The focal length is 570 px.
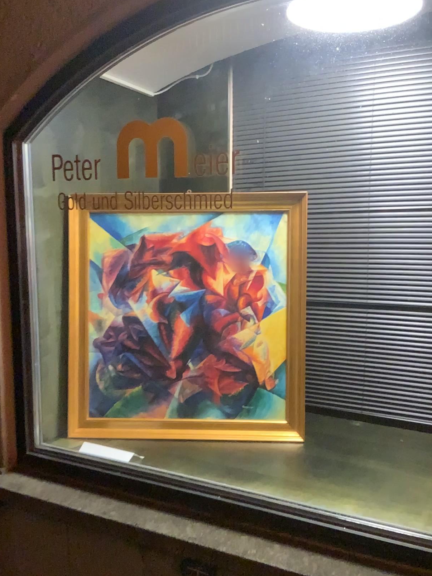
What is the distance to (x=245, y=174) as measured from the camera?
2.29 metres

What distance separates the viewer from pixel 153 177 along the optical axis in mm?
2197

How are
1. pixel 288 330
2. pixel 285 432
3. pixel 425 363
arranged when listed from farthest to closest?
pixel 285 432 → pixel 288 330 → pixel 425 363

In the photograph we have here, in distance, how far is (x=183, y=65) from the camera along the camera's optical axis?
7.74 ft

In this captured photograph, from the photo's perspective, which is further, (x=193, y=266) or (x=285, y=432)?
(x=193, y=266)

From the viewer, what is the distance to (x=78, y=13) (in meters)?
1.63

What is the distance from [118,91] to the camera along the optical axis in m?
2.36

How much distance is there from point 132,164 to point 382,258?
42.7 inches

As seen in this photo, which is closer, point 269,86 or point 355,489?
point 355,489

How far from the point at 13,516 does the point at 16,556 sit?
145 millimetres

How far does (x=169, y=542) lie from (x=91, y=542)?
1.09 feet

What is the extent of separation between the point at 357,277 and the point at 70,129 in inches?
51.5

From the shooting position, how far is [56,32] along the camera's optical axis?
1.67 metres

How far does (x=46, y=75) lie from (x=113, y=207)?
480 mm

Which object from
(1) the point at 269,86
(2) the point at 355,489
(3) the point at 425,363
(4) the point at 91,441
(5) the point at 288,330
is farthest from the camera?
(1) the point at 269,86

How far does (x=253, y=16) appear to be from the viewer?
1.95m

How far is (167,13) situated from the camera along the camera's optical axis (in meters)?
1.53

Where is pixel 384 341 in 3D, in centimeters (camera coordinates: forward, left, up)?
(140, -41, -13)

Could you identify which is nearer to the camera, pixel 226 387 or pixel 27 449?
pixel 27 449

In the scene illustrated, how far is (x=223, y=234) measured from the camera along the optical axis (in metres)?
1.81

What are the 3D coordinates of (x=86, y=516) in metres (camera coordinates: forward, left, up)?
(1.74, 0.39, -0.69)

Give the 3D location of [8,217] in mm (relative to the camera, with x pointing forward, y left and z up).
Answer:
(1862, 665, 225)

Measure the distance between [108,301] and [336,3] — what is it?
1.29 m
